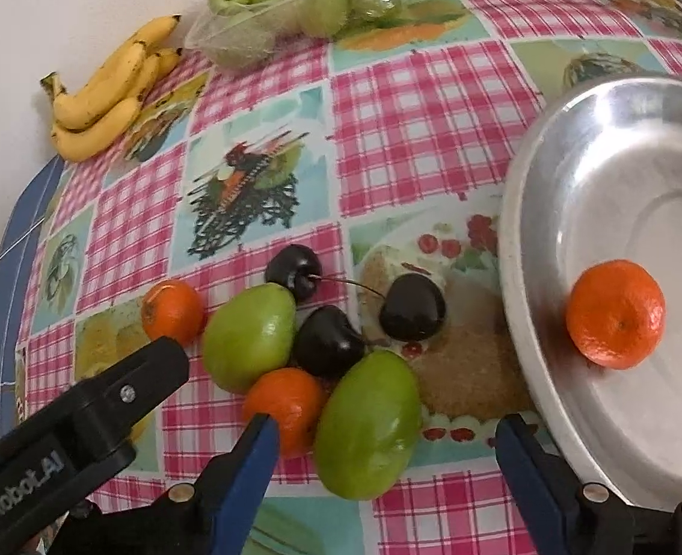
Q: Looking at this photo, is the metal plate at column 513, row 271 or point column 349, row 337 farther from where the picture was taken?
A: Point column 349, row 337 is more distant.
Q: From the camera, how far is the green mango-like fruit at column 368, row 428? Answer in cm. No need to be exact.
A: It's about 11 cm away.
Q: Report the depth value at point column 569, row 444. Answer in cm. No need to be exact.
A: The depth is 9 cm.
